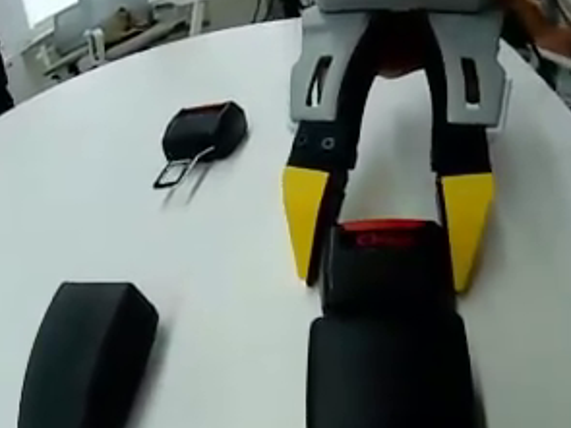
Q: between the point at (281, 148) and the point at (258, 405) which is further from camera
A: point at (281, 148)
Q: For this image, determine the depth of the point at (310, 289). Report lengths in inches. Round it.
A: 7
Q: What's the distance from my viewpoint to the point at (146, 210)? Report lengths in inches. Round it.
A: 10
Q: From this vantage point, how far off is the point at (275, 351)? Report lengths in inches. Round it.
A: 6
Q: What's the range from the camera to the point at (242, 268)? Report lengths in inches. Round it.
A: 8
